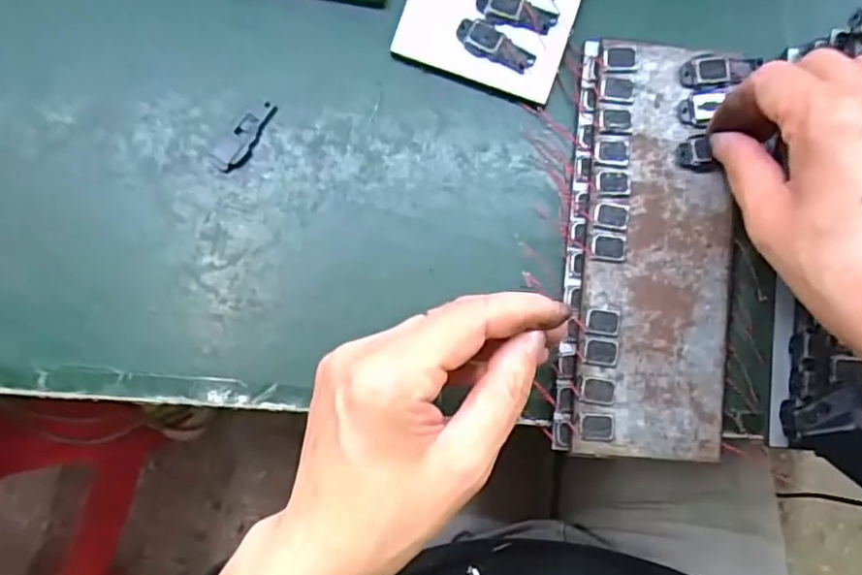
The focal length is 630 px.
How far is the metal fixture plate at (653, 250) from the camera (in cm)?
30.6
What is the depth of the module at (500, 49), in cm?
31.1
